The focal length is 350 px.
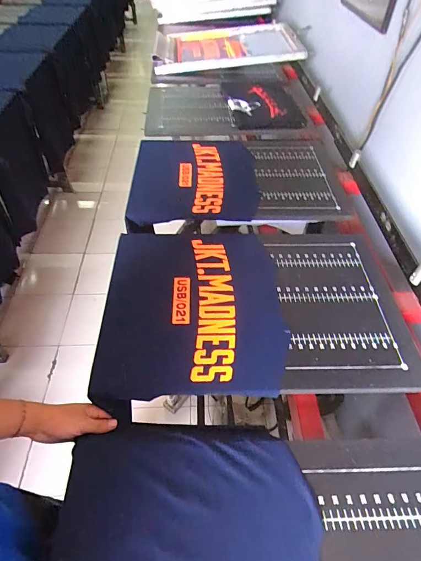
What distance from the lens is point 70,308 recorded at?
81.21 inches

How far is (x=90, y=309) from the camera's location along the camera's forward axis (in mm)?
2060

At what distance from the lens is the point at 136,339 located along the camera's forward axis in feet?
2.185

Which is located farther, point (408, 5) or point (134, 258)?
point (408, 5)

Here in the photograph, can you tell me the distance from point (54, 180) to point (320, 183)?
6.676ft

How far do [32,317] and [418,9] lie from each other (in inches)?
83.38

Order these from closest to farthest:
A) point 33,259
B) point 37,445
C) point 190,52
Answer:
1. point 37,445
2. point 190,52
3. point 33,259

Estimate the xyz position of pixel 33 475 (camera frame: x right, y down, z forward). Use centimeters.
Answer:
(-40.0, 44.0, 79.3)

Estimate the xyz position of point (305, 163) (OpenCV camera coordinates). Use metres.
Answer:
(0.305, -0.376, 1.133)

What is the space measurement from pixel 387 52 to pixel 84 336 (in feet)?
6.306

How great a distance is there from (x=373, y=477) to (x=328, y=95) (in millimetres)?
1423

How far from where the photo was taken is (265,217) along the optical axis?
37.45 inches

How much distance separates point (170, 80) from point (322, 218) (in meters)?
1.265

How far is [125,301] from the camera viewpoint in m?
0.723

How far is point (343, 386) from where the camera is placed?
24.32 inches

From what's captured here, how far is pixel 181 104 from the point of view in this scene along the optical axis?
1.496 m

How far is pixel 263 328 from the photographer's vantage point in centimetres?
68.4

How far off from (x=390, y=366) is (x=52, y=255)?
2.241 m

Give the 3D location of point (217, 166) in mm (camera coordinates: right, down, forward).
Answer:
(21, -355, 1090)

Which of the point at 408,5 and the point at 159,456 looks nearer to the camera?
the point at 159,456

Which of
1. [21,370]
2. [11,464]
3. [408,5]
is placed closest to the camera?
[11,464]

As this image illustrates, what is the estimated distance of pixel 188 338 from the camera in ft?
2.201
